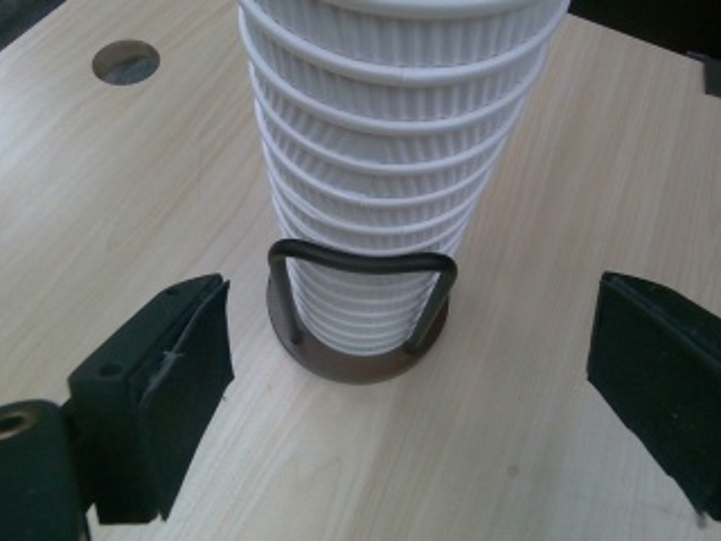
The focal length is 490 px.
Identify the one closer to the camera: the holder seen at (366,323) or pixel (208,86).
Looks like the holder seen at (366,323).
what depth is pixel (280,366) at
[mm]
It's about 279mm away.
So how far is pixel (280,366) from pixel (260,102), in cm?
approx 17.8cm
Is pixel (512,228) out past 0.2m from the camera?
Yes
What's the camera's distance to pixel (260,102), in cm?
Roughly 13.3cm from the viewpoint.
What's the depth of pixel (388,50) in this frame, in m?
Maybe 0.097m.
